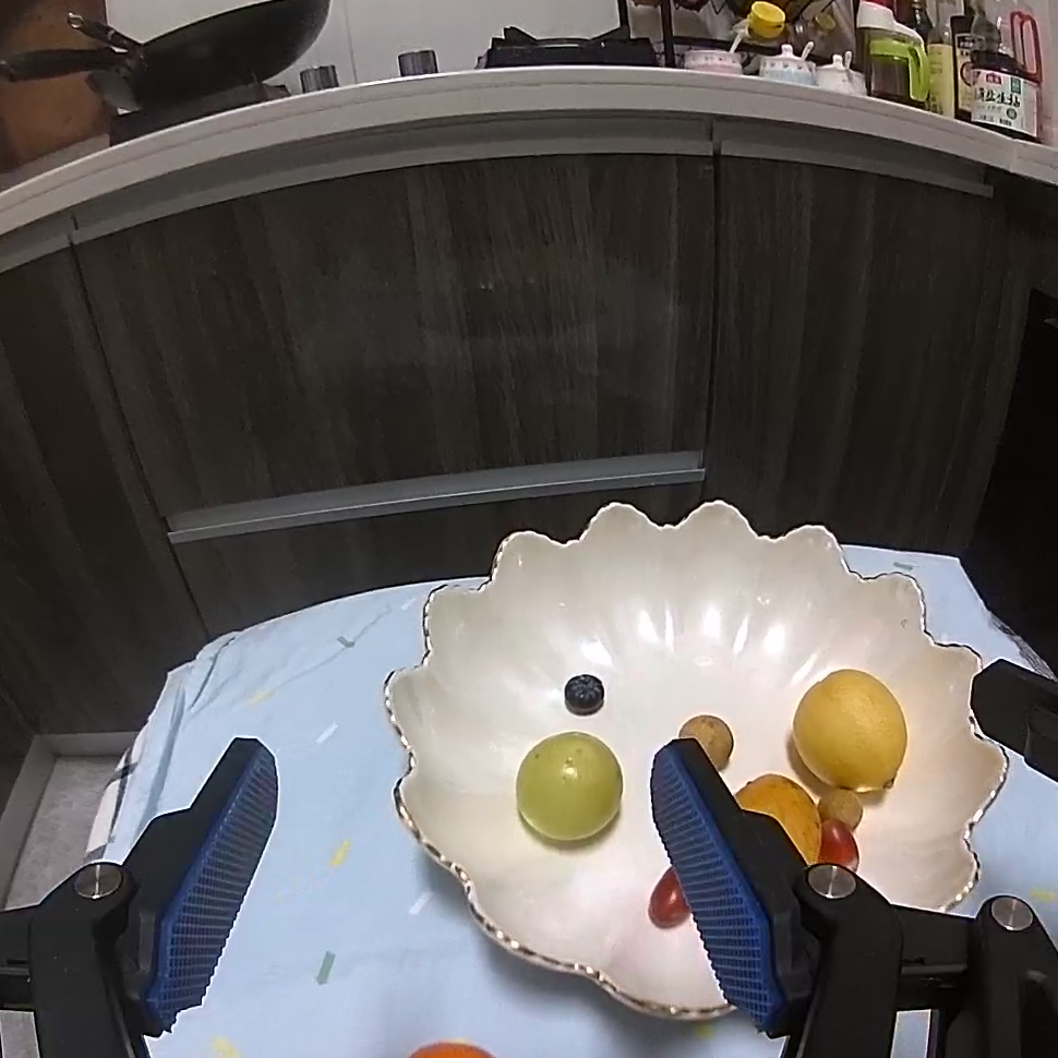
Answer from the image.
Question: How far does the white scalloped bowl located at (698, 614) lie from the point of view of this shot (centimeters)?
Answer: 37.3 centimeters

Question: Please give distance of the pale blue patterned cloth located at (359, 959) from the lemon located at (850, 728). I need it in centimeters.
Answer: 23.9 centimeters

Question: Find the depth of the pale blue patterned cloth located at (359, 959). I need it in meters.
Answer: 0.252 meters

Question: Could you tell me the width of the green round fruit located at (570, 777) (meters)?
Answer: 0.045 meters

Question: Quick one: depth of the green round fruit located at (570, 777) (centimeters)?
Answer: 27.0 centimeters

